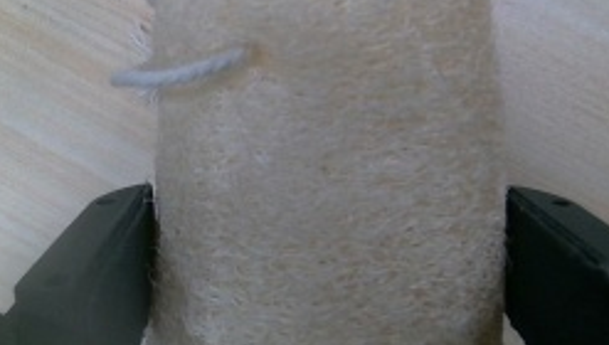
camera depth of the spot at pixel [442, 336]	8 centimetres
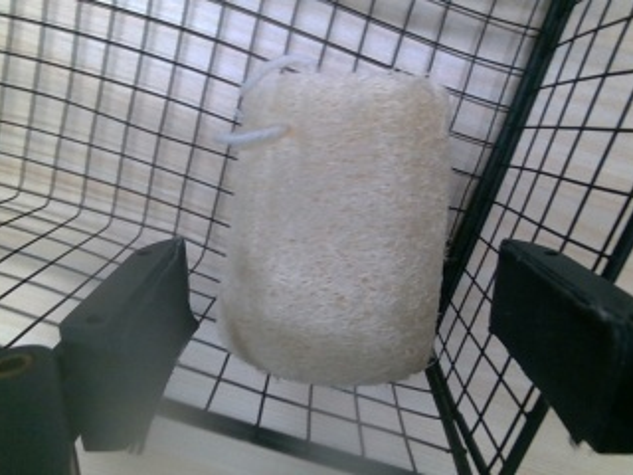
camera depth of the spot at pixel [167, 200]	17 centimetres
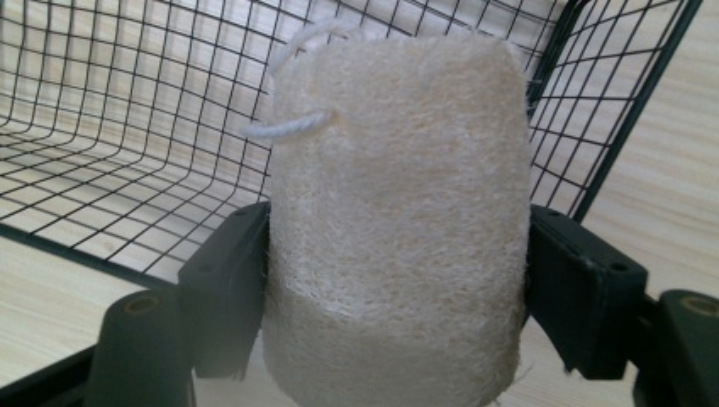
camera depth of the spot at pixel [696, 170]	17 centimetres
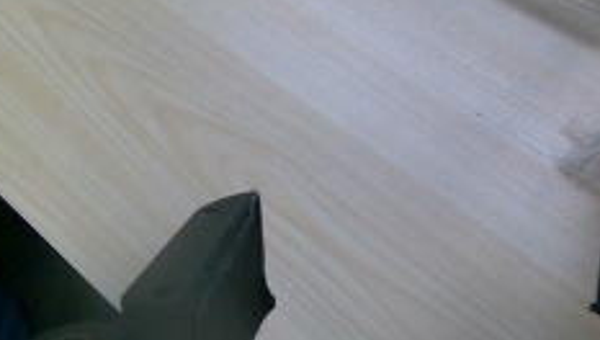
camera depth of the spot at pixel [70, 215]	25 centimetres
